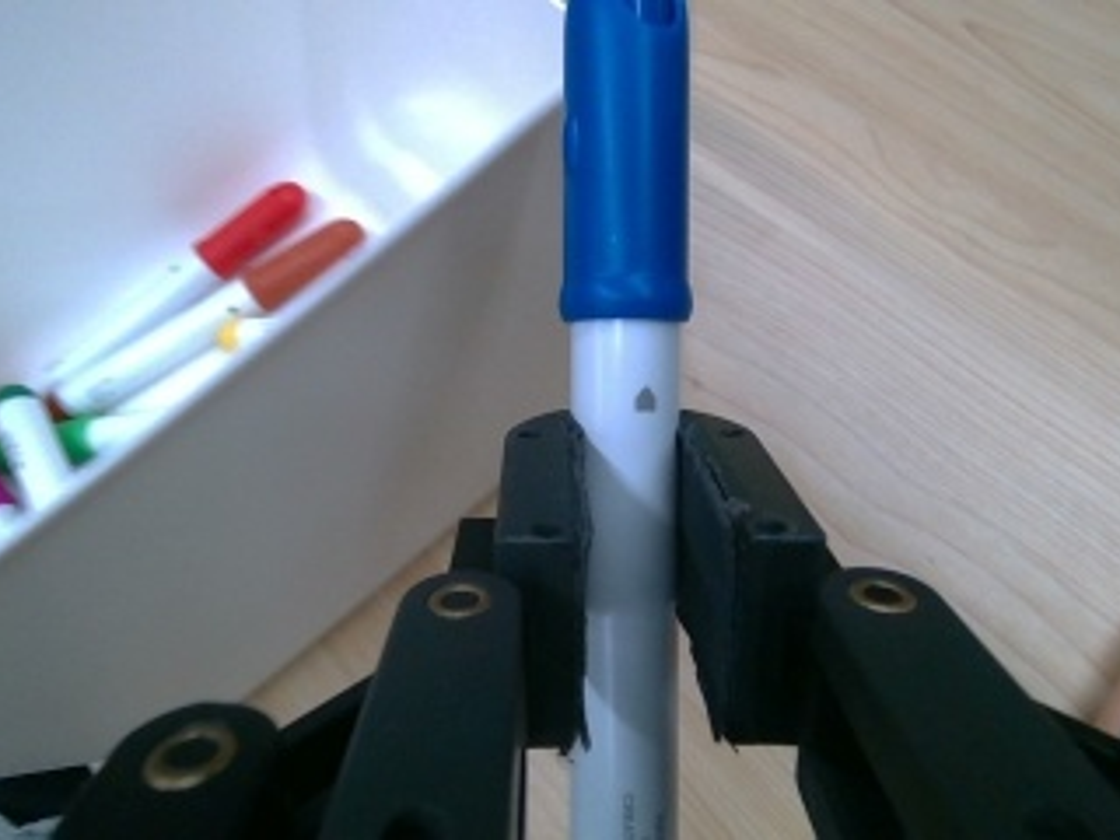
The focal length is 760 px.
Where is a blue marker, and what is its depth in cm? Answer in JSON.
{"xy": [624, 292], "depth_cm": 9.0}
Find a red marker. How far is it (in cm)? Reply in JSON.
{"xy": [253, 229], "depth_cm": 29.1}
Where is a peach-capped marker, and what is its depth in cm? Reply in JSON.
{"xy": [110, 379], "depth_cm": 27.8}
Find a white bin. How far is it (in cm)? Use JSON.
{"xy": [50, 131], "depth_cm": 24.4}
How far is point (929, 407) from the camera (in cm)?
24.6
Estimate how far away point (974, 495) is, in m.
0.234
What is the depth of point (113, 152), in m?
0.261
